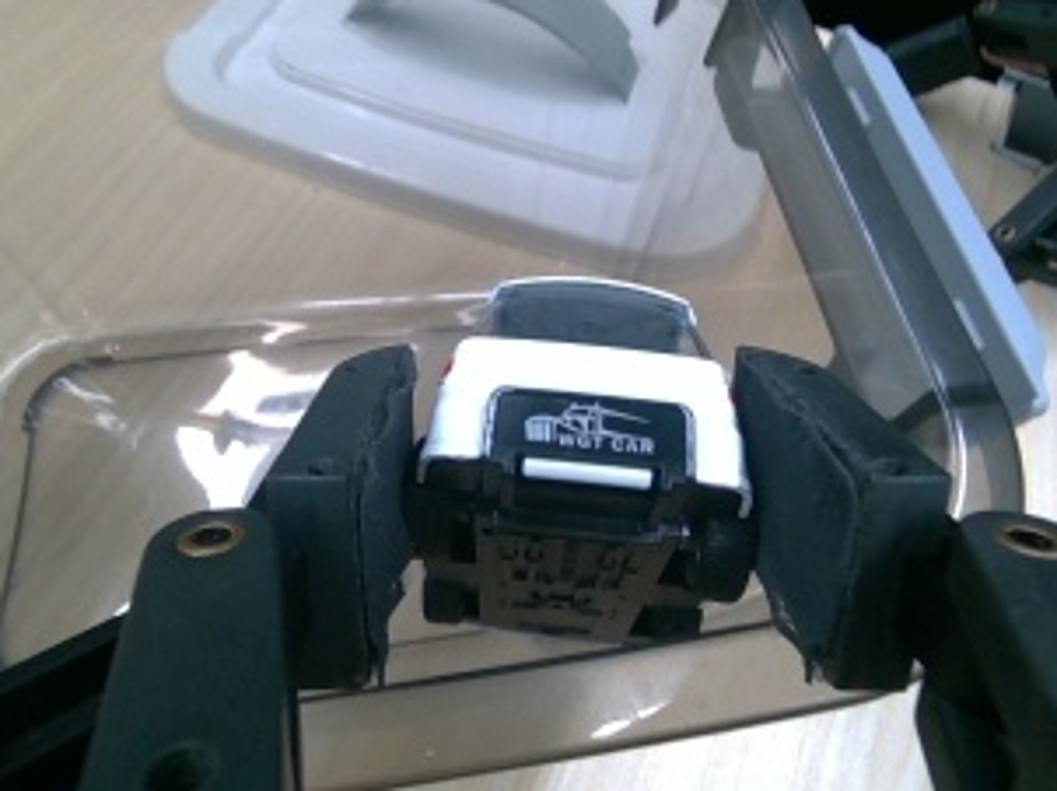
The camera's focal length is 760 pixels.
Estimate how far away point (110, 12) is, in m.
0.332
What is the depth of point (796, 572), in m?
0.082
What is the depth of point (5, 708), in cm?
6.2
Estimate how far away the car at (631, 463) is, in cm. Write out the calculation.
Real size ~ 3.8 cm
Edges: (425, 440), (745, 476)
Size in the image = sqrt((745 - 425)**2 + (476 - 440)**2) = 322 px
Distance = focal length * real size / size in the image = 760 * 3.8 / 322 = 9.0 cm
